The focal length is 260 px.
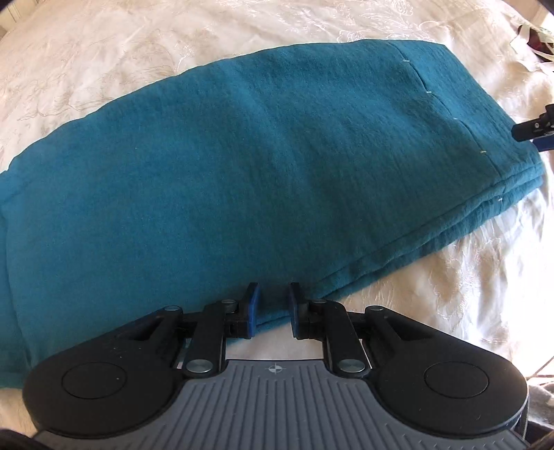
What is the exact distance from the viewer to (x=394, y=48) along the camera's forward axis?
7.78 inches

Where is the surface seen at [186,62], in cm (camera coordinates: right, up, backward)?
(-9.1, 17.4, -20.9)

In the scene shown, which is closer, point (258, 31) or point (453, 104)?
point (453, 104)

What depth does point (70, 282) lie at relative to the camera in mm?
130

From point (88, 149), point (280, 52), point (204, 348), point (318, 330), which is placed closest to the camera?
point (204, 348)

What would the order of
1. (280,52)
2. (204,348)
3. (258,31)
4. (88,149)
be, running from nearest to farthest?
(204,348) → (88,149) → (280,52) → (258,31)

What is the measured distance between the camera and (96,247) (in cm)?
13.8

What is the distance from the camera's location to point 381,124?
164mm

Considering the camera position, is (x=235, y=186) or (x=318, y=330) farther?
(x=235, y=186)

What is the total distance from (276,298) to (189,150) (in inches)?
4.36

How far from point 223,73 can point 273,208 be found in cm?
13.5

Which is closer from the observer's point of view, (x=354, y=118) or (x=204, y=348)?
(x=204, y=348)

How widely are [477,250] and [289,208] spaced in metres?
0.148

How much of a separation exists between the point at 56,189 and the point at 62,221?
0.033 meters

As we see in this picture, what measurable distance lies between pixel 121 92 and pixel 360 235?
0.255 meters

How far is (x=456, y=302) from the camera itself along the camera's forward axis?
5.56 inches

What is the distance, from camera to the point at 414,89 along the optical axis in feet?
0.604

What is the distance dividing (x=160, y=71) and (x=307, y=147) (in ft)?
0.600

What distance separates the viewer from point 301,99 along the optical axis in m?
0.171

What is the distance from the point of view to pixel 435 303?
0.140m

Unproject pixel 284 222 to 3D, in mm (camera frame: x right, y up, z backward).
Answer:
(5, 6, -142)

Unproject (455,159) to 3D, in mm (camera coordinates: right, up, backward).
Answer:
(138, 56, -157)

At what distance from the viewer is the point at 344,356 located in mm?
65
